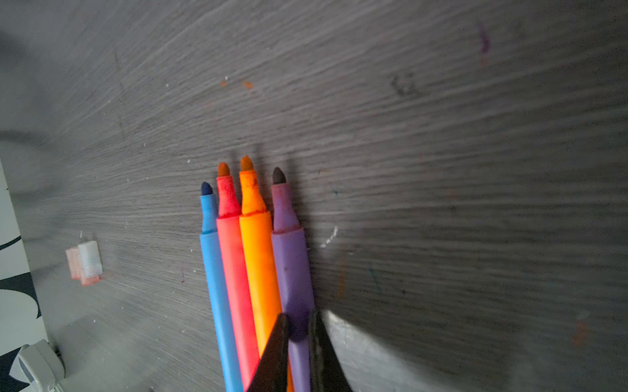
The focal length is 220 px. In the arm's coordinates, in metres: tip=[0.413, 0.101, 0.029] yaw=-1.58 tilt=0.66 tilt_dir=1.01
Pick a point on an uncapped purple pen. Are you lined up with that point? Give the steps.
Uncapped purple pen: at (292, 264)
Going straight down, the gripper lands at: (301, 319)
Offset right in the image ≈ -0.004 m
Offset up in the image ≈ 0.022 m
Image right, in the arm's axes = (cos(yaw), sin(yaw)) = (cos(-1.58), sin(-1.58)) = (-0.009, -1.000)
Image up, in the arm's axes = (-sin(yaw), cos(yaw)) = (1.000, -0.009)
Move = offset right × image right + offset up × image up = -0.004 × (-0.009, -1.000) + 0.022 × (1.000, -0.009) = (0.022, 0.004) m
Target = tip + move = (0.413, 0.101) + (0.022, 0.004) = (0.435, 0.105) m
Length of the move = √(0.022² + 0.004²) = 0.022 m
Lined up (within 0.02 m)? 0.022 ≥ 0.02, so no
